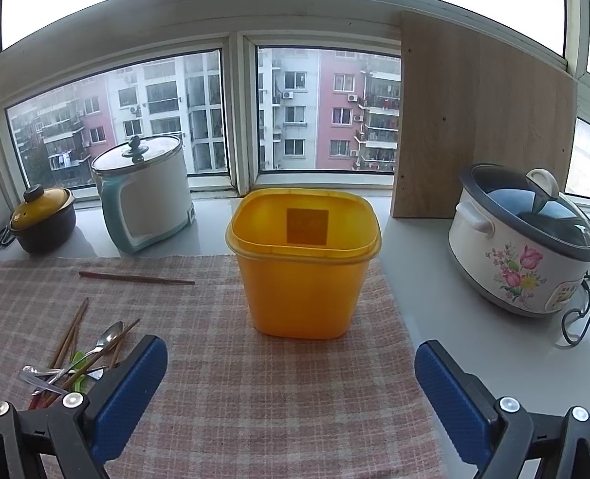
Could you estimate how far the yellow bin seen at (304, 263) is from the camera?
About 25.1 cm.

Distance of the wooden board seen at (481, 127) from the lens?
49.4 cm from the camera.

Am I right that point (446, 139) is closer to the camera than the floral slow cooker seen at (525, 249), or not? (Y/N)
N

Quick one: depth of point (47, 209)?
Roughly 43.2 cm from the viewpoint.

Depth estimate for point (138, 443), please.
Approximately 21.8 cm.

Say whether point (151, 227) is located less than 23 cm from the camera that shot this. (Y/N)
N

